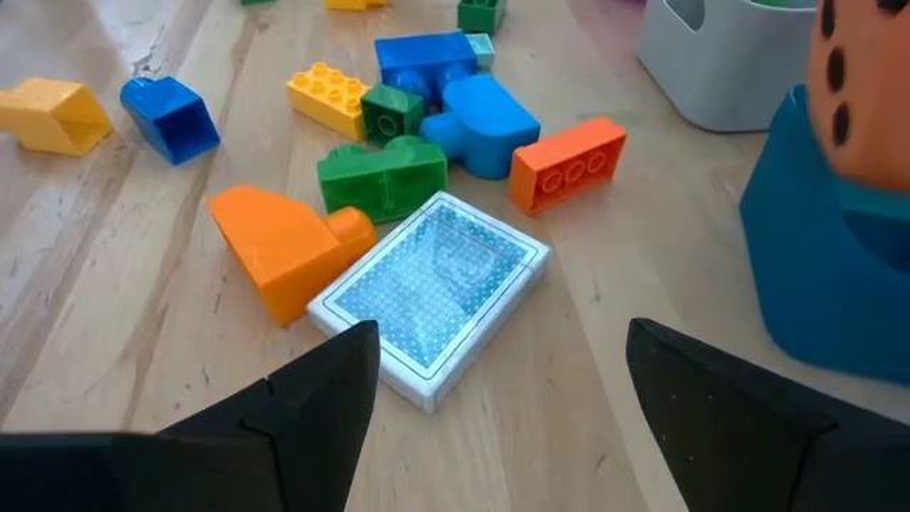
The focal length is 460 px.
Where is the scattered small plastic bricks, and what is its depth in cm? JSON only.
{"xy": [413, 114], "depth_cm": 26.8}
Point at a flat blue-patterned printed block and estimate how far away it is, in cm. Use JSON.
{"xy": [431, 289], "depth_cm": 19.7}
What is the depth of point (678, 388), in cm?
8.4
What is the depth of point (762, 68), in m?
0.261
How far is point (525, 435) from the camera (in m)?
0.175
